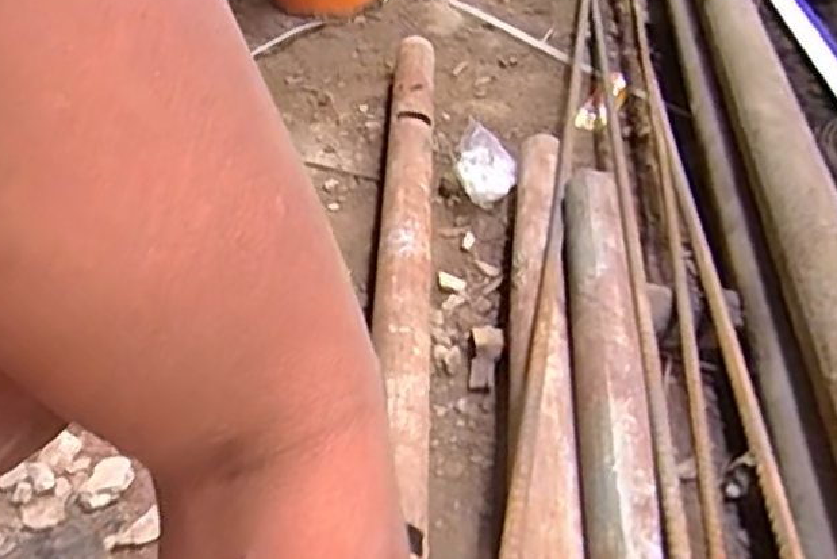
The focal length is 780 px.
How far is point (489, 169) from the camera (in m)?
0.755
